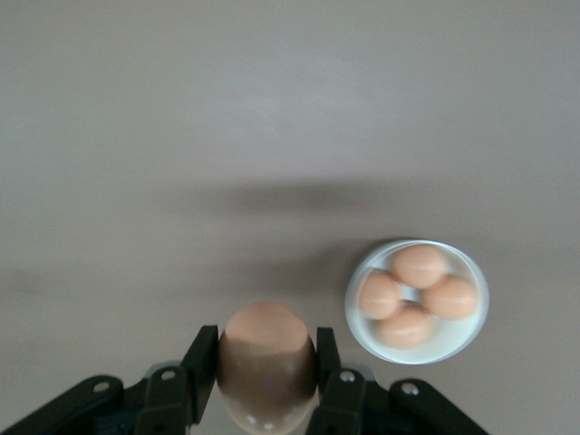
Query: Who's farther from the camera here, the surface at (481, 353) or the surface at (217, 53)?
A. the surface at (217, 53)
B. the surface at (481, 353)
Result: B.
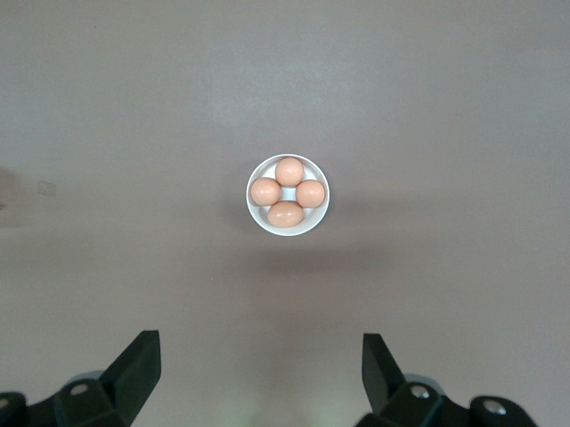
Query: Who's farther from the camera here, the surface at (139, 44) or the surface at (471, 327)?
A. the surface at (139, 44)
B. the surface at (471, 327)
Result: B.
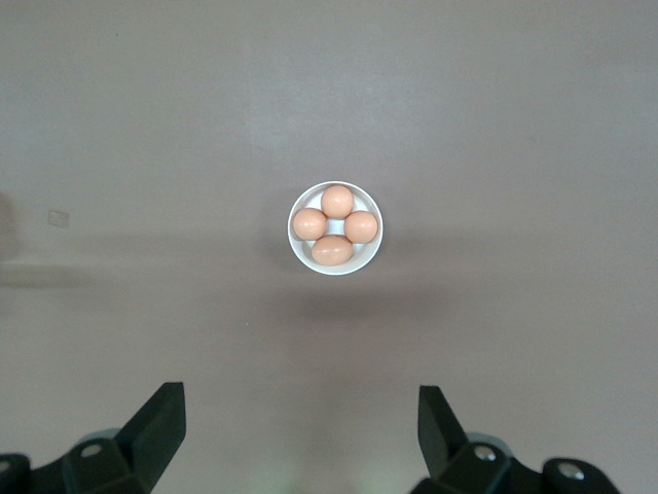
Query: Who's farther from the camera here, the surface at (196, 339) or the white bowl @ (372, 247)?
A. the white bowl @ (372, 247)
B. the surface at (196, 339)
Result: B.
